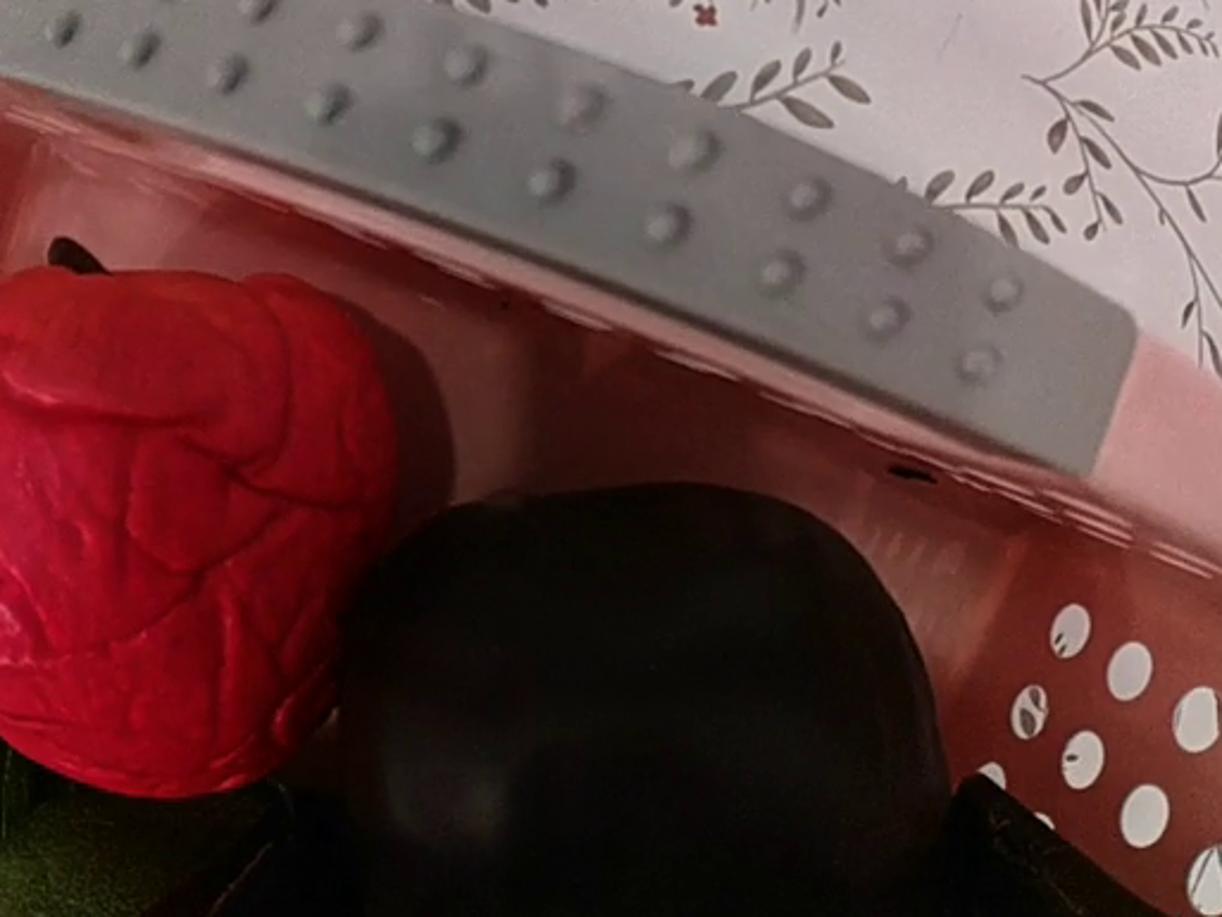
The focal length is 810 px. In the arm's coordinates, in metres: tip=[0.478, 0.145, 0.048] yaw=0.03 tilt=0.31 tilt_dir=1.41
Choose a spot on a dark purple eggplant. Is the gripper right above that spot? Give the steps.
Dark purple eggplant: pixel (646, 710)
Going straight down, the gripper lands at: (620, 695)
Offset right in the image ≈ 0.001 m
Offset up in the image ≈ 0.029 m
Image right, in the arm's axes = (cos(yaw), sin(yaw)) = (cos(0.03), sin(0.03)) = (1.000, 0.030)
Image up, in the arm's axes = (-sin(yaw), cos(yaw)) = (-0.030, 1.000)
Move = offset right × image right + offset up × image up = 0.001 × (1.000, 0.030) + 0.029 × (-0.030, 1.000) = (0.000, 0.029) m
Target = tip + move = (0.478, 0.145) + (0.000, 0.029) = (0.478, 0.174) m
Distance to move = √(0.000² + 0.029²) = 0.029 m
Lined up (within 0.02 m)? 0.029 ≥ 0.02, so no
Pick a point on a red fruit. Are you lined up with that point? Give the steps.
Red fruit: pixel (148, 520)
Going straight down, the gripper lands at: (620, 695)
Offset right in the image ≈ -0.045 m
Offset up in the image ≈ 0.047 m
Image right, in the arm's axes = (cos(yaw), sin(yaw)) = (cos(0.03), sin(0.03)) = (1.000, 0.030)
Image up, in the arm's axes = (-sin(yaw), cos(yaw)) = (-0.030, 1.000)
Move = offset right × image right + offset up × image up = -0.045 × (1.000, 0.030) + 0.047 × (-0.030, 1.000) = (-0.046, 0.046) m
Target = tip + move = (0.478, 0.145) + (-0.046, 0.046) = (0.432, 0.191) m
Distance to move = √((-0.046)² + 0.046²) = 0.065 m
Lined up (within 0.02 m)? 0.065 ≥ 0.02, so no
